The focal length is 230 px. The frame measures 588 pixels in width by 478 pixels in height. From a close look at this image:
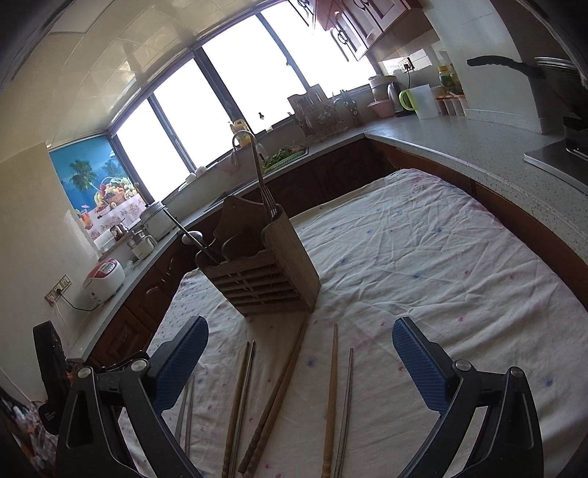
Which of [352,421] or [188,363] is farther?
[352,421]

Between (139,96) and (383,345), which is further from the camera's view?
(139,96)

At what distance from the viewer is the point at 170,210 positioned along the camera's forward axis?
6.581ft

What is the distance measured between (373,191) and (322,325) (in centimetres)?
37.8

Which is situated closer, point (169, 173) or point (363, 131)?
point (363, 131)

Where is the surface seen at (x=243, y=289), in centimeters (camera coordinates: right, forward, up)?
(-8.3, 33.2, -5.7)

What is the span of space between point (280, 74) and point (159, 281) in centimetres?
184.9

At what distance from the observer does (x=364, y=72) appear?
4.588 ft

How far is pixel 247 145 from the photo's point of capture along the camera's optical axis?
5.378ft

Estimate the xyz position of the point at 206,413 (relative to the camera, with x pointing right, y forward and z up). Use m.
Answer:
(-0.128, 0.234, -0.222)

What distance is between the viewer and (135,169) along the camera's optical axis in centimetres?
192.0

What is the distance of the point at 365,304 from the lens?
278 mm

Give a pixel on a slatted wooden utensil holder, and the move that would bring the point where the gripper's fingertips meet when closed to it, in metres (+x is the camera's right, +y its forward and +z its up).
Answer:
(262, 273), offset (-0.049, 0.164, 0.009)

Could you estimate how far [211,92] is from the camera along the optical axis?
1571mm

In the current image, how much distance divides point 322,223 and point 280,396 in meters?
0.388

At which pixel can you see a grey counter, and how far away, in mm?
(477, 140), 373 mm

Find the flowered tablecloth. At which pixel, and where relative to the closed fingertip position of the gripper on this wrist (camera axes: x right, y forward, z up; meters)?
(423,257), offset (0.174, 0.156, 0.029)

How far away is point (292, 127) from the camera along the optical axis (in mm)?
1555

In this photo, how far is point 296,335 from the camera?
0.294 m

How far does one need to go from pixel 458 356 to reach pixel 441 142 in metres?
0.538
